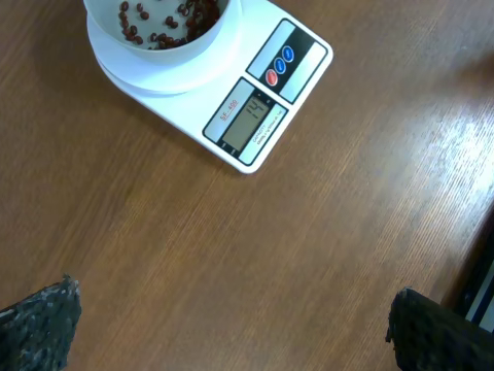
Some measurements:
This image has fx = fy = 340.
Query: Is the bowl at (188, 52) less than 40 centimeters from where the fingers end?
Result: Yep.
Query: Would moving the gripper 40 centimeters in its pointing direction leave it still before the scale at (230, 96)?
Result: Nope.
Query: Which way and how far, horizontally and vertically, to line the fingers up with the scale? (in centimetres) Roughly is fine.
Result: Left: 1 centimeter and up: 1 centimeter.
